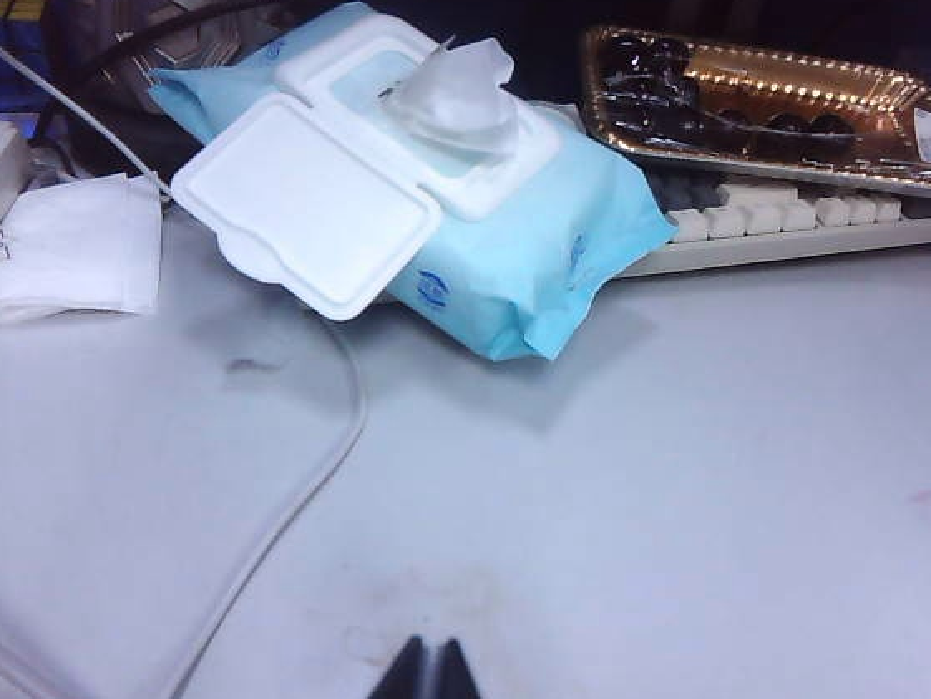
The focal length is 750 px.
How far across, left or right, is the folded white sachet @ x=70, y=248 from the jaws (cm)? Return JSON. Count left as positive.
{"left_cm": 20.2}
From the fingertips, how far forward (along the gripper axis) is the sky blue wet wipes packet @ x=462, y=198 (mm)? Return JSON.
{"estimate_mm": 239}
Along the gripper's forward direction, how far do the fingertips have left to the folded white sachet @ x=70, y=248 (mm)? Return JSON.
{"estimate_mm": 274}
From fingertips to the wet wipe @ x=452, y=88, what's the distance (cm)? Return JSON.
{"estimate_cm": 29.5}
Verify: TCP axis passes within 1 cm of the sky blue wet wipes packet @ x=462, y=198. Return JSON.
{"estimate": false}
